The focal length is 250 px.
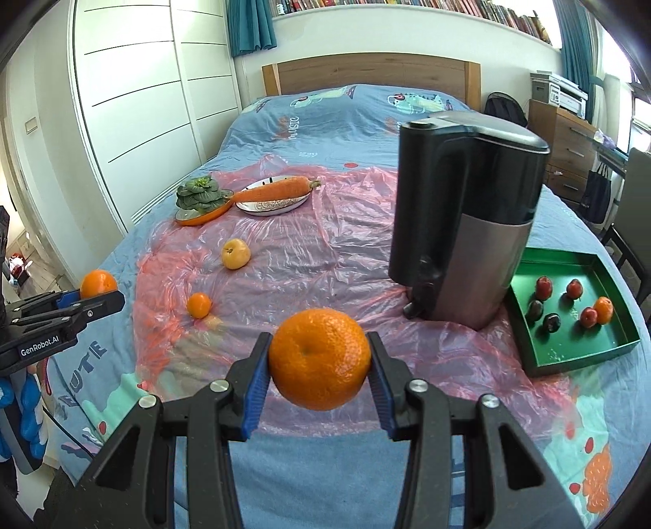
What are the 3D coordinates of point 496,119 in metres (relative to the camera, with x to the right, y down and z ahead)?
(0.194, -0.167, 0.180)

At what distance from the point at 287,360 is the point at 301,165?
670mm

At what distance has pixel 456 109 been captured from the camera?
0.994 m

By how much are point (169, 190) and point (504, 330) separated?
1479 mm

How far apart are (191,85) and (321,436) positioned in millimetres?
1757

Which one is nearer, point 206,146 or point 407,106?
point 407,106

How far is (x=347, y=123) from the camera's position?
1.008 m

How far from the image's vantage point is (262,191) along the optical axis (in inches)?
21.52

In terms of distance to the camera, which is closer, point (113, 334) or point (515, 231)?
point (515, 231)

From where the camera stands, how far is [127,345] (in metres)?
0.312

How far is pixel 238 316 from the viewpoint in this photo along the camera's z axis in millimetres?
336

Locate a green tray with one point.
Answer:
(577,354)

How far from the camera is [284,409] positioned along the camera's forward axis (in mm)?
230

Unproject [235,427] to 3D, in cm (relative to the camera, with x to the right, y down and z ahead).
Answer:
(-2.5, 4.7, 6.3)

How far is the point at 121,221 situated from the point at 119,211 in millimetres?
45

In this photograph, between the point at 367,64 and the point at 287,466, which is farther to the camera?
the point at 367,64

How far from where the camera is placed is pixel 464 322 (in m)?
0.262

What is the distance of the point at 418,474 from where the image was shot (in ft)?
0.136
